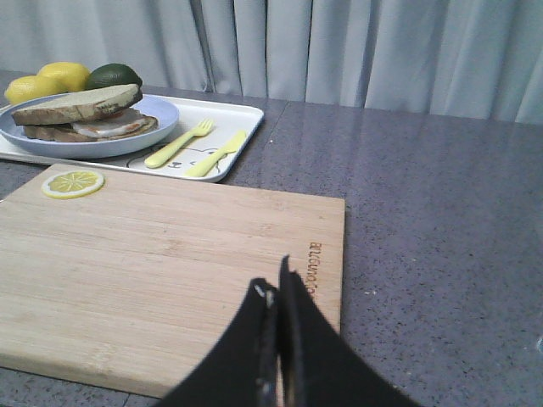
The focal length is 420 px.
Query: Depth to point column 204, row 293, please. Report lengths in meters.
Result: About 0.310 m.
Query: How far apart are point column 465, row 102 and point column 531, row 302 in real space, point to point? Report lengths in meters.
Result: About 0.478 m.
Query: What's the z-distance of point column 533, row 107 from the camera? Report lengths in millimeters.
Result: About 705 mm.
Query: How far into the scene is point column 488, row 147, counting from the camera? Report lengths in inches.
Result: About 24.6 in.
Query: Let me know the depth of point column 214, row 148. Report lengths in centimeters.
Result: About 57.2 cm.
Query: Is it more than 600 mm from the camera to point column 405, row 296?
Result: Nope.
